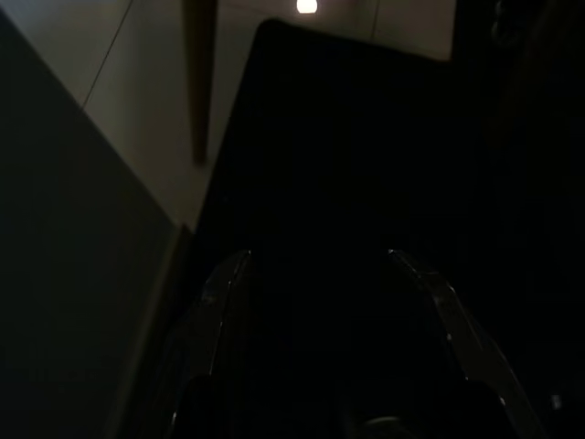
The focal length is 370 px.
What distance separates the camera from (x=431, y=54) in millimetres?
925

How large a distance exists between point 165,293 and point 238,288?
64.3 cm

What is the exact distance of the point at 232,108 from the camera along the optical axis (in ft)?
2.755

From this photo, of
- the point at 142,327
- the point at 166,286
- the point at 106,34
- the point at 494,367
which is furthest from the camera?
the point at 106,34

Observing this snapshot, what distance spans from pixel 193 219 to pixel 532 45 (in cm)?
68.9

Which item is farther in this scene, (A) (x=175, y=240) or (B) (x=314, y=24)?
(B) (x=314, y=24)

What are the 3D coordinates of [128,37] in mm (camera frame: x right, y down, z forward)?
(-410, -436, 889)

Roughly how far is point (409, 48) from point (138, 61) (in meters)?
0.677

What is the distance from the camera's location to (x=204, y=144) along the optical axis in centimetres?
74.3

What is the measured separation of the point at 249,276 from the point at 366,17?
3.374ft

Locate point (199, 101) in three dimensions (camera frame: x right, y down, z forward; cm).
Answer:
(-16.1, -19.1, 61.7)

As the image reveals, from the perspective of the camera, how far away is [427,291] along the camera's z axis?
0.275ft

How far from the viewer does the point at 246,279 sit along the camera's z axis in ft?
0.317

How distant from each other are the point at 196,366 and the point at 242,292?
2.7cm

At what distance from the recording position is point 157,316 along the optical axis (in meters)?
0.650

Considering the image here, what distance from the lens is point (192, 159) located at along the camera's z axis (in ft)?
2.609

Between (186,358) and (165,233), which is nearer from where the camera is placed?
(186,358)

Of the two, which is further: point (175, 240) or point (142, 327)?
point (175, 240)

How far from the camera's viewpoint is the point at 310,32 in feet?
3.035

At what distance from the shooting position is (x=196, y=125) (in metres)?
0.681

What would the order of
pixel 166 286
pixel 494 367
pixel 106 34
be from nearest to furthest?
pixel 494 367 → pixel 166 286 → pixel 106 34

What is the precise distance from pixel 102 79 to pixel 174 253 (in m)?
0.474

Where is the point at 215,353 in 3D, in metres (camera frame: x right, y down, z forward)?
(-0.015, 0.027, 0.070)
